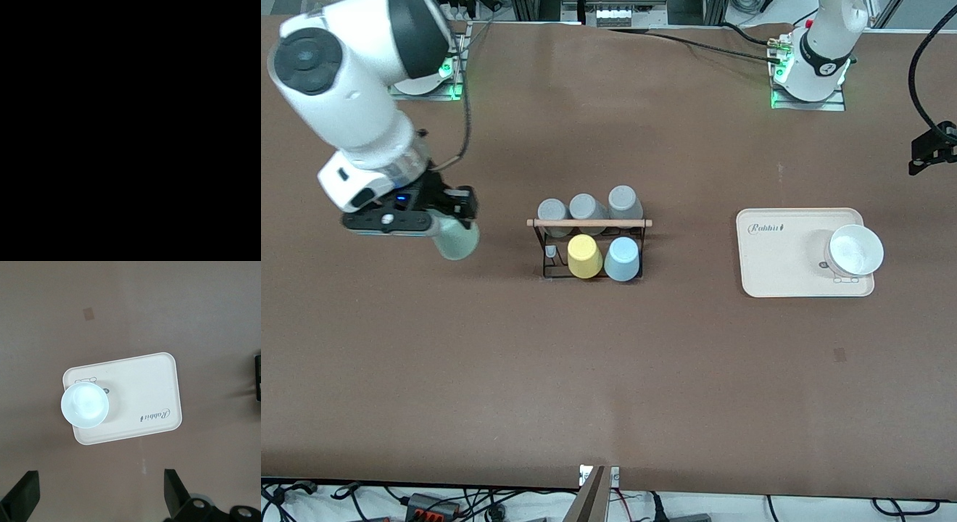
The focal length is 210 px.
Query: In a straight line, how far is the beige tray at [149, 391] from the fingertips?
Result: 0.436 meters
